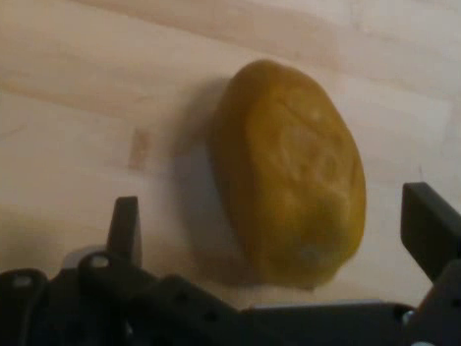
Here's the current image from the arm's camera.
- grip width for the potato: 2.2 inches
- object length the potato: 3.6 inches
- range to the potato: 8.5 inches
